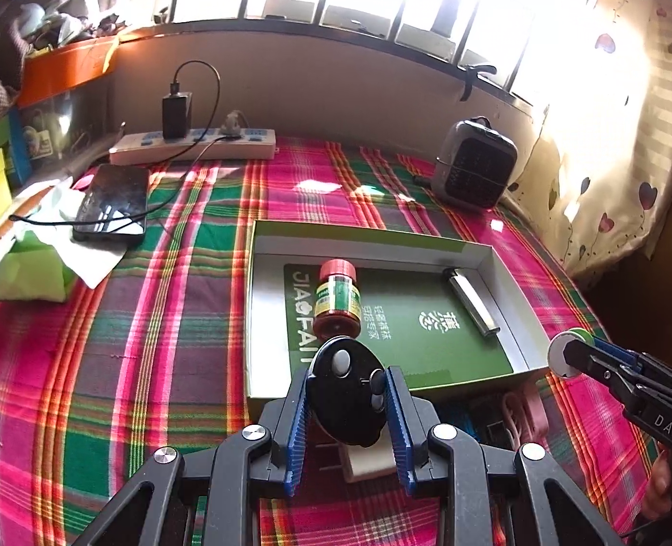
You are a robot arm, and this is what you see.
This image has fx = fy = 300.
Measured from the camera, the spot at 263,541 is 10.1 centimetres away.
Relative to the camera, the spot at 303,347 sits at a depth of 19.4 centimetres.
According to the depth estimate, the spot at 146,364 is 15.8 centimetres from the camera.
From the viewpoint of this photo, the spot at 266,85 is 45.8 centimetres away.
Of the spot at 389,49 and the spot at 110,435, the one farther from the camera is the spot at 389,49.
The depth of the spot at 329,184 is 38.2 centimetres.
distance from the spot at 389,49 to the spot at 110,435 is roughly 64.2 centimetres
